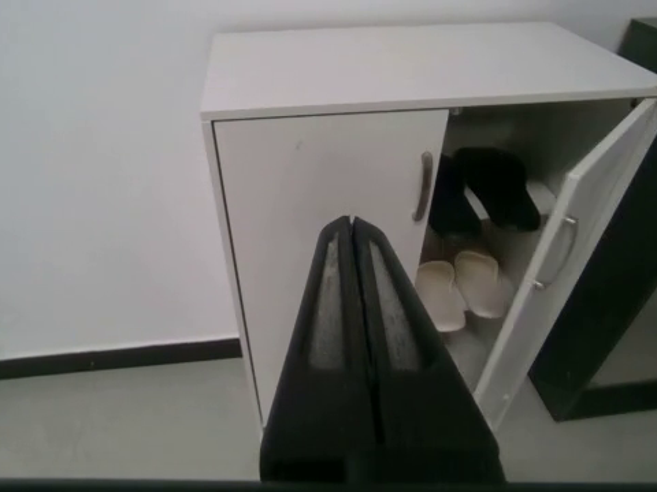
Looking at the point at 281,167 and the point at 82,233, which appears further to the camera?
the point at 82,233

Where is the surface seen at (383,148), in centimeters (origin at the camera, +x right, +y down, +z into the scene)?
(6.1, -10.8, 50.3)

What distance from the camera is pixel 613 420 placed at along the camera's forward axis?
1.080m

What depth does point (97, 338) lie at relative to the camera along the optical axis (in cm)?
102.8

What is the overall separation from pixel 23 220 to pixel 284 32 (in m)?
0.579

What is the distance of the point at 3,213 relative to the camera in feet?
2.608

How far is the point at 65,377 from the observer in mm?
1074

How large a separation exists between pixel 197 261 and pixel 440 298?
0.486 m

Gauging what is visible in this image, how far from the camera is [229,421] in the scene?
1021 millimetres

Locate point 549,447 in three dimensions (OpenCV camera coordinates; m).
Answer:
(0.499, 0.457, 1.028)

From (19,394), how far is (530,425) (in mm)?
1202

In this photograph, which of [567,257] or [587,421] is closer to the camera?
[567,257]

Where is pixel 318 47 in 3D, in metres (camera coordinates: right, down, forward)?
(-0.014, -0.262, 0.598)

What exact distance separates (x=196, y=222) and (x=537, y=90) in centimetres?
61.8

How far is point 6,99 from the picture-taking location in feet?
2.227

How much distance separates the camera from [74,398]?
3.417 ft

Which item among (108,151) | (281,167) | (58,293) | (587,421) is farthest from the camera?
(587,421)

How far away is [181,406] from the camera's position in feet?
3.411

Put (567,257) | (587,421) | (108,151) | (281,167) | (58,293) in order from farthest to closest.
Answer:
(587,421) > (58,293) > (108,151) > (567,257) > (281,167)

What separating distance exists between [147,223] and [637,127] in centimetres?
77.8

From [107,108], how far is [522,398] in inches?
42.35

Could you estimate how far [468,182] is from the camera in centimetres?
75.0
